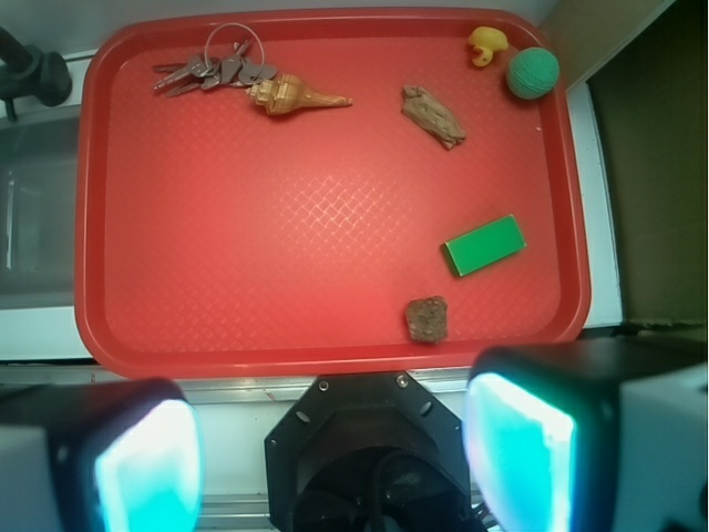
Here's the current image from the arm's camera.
<question>Does the green block measure wider than 60 millimeters across? (Y/N)</question>
<answer>N.</answer>
<question>Not the length, the width: how wide is the brown rock?</question>
<answer>Maybe 29 millimeters.</answer>
<question>real length of the green block?</question>
<answer>Best guess, 63 millimeters.</answer>
<question>To grasp the teal ball, what opening width is needed?</question>
<answer>The teal ball: about 41 millimeters.</answer>
<question>What's the depth to the teal ball?</question>
<answer>That's 277 millimeters.</answer>
